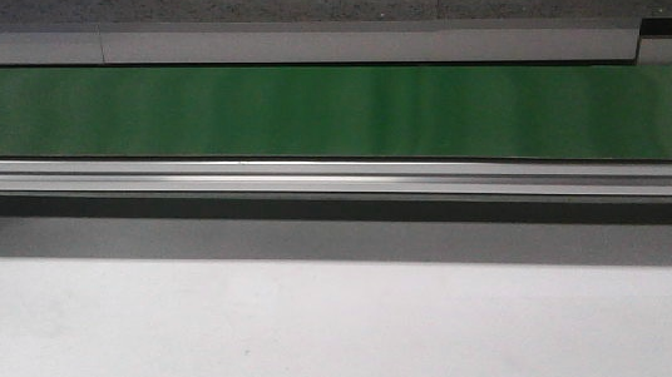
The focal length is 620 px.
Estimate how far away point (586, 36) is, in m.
0.678
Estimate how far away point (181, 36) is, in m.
0.691
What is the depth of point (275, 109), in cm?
42.0
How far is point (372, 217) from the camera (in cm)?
42.0
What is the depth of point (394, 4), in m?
0.648
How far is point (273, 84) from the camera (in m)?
0.461
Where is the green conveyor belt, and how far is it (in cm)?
(666, 113), 39.8 cm
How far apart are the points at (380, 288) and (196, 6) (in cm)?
41.4
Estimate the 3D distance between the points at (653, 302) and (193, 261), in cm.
26.7
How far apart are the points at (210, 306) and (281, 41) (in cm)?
39.9
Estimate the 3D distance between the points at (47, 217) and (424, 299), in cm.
26.6
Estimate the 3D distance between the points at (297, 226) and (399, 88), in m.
0.124
